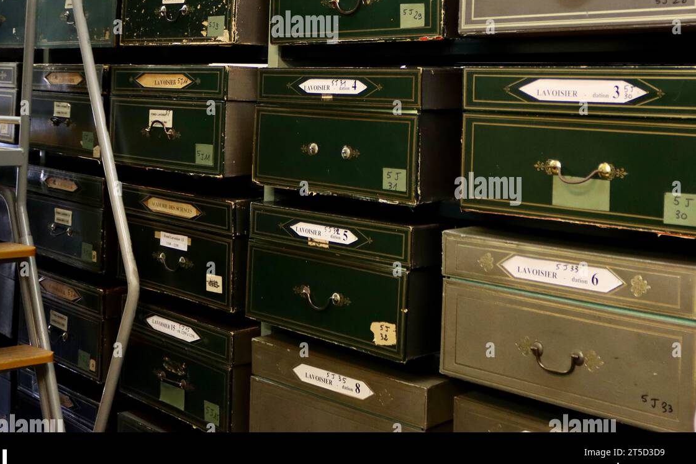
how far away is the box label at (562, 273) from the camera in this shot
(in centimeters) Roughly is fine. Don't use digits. One hundred sixty-four centimetres
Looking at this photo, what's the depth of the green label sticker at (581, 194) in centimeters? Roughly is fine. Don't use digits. One hundred sixty-three centimetres
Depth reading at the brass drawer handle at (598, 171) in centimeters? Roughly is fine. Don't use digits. One hundred sixty-one centimetres
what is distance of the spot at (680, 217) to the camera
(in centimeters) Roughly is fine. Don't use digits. One hundred fifty-five centimetres
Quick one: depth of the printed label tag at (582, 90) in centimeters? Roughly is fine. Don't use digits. One hundred sixty-four centimetres
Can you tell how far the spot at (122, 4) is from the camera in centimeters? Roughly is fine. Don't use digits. Two hundred thirty-nine centimetres
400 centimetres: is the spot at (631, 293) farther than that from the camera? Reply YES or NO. NO
